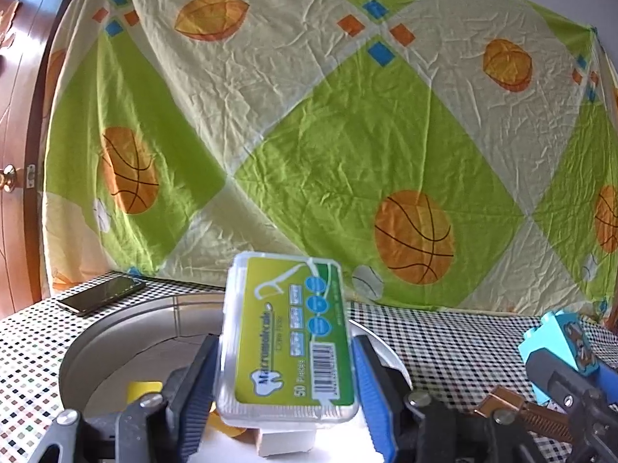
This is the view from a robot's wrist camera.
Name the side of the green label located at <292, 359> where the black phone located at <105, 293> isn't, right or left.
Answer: right
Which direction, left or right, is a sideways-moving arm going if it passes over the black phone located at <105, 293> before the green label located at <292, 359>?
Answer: right
